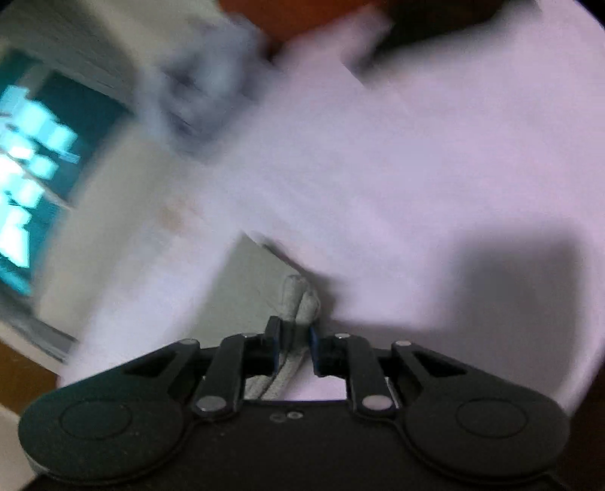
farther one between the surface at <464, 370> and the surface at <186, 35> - the surface at <186, 35>
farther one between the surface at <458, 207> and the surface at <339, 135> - the surface at <339, 135>
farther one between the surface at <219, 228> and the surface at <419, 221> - the surface at <219, 228>
